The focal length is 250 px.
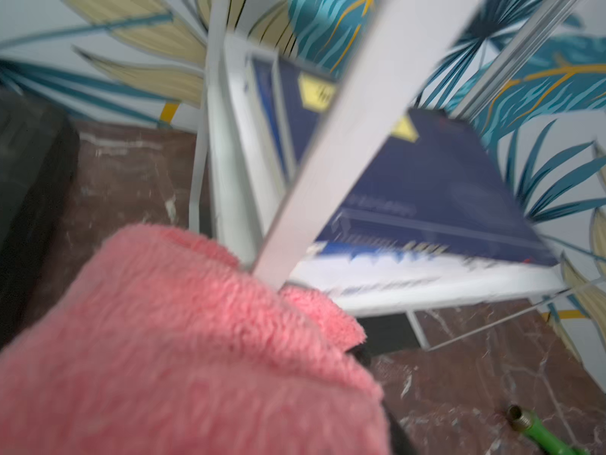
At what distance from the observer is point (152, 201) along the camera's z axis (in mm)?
310

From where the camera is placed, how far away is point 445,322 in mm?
414

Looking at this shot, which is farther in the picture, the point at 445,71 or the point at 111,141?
the point at 445,71

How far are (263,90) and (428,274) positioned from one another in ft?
0.48

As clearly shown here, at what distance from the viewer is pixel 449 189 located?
0.563 ft

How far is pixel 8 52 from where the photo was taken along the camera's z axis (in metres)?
0.28

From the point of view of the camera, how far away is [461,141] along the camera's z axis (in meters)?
0.22

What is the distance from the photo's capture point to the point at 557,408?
0.41 meters

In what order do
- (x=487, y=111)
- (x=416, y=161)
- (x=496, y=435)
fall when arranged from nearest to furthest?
1. (x=416, y=161)
2. (x=496, y=435)
3. (x=487, y=111)

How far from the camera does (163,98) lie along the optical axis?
38.4cm

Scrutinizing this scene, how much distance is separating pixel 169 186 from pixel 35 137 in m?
0.14

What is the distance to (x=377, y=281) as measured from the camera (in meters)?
0.14

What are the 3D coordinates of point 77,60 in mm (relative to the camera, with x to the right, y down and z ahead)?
(-295, -205, 306)

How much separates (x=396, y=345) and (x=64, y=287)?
380mm

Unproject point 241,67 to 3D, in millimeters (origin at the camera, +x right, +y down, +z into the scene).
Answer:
(-44, -107, 179)

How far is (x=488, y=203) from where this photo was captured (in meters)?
0.18

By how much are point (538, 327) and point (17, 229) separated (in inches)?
29.74

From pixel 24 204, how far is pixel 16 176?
0.074ft

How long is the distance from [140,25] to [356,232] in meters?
0.39

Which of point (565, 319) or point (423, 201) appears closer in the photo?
point (423, 201)

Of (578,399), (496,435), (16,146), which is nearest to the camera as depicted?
(16,146)

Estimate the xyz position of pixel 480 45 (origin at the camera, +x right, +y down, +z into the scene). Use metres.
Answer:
(0.366, -0.357, 0.565)

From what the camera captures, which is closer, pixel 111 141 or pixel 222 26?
pixel 222 26
